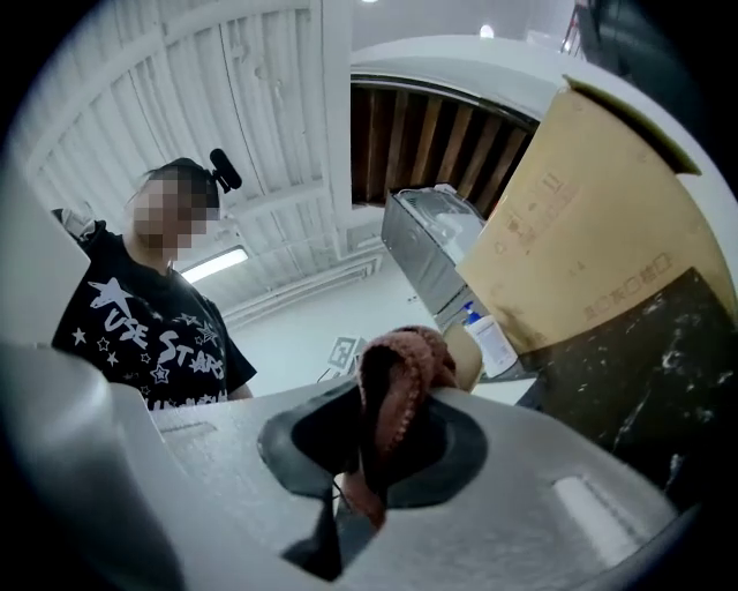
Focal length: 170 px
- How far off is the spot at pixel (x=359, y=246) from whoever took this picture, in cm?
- 245.1 centimetres
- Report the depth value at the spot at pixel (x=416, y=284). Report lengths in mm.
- 1273 millimetres
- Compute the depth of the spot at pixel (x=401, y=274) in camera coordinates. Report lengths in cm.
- 320.2 centimetres
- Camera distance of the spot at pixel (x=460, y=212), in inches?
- 40.0 inches
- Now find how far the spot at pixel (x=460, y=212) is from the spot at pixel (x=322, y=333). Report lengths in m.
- 2.393 metres
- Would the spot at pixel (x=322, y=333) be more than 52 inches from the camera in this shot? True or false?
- True
